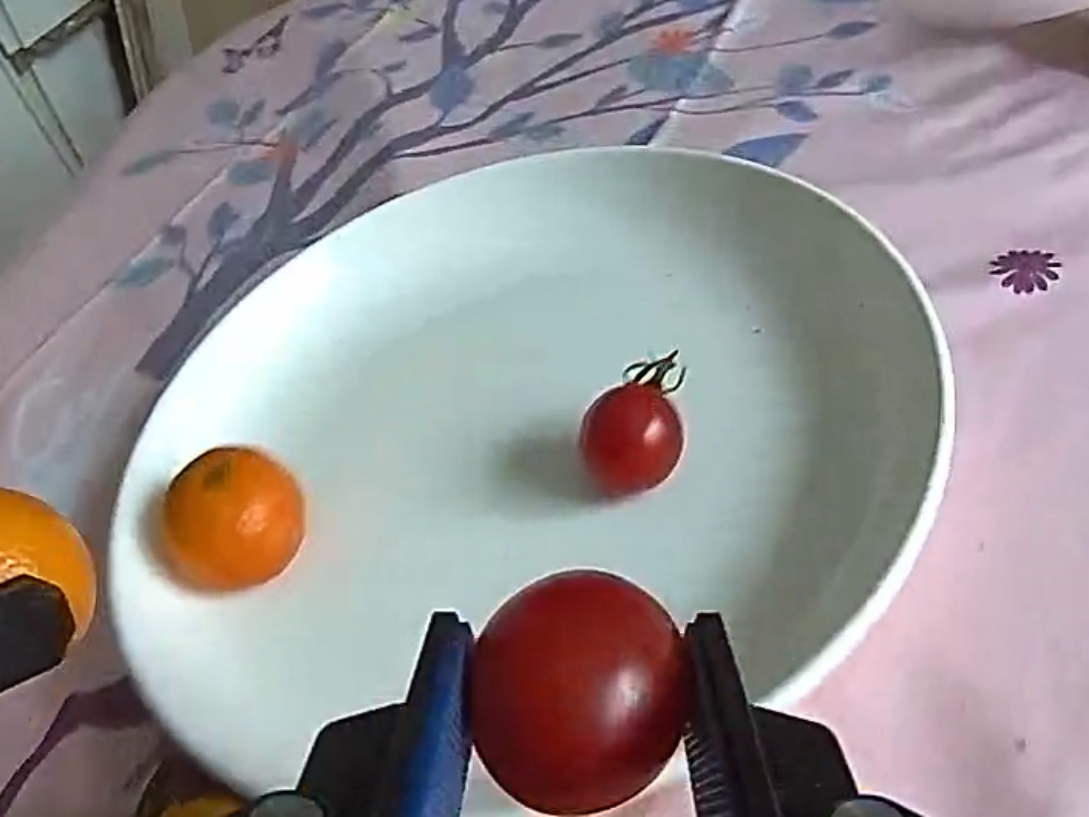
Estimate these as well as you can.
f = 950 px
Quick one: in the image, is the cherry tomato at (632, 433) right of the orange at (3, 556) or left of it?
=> right
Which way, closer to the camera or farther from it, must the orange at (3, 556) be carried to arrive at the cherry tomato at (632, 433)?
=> farther
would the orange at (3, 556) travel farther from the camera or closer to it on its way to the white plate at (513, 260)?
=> farther
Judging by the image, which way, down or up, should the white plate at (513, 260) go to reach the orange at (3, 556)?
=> down
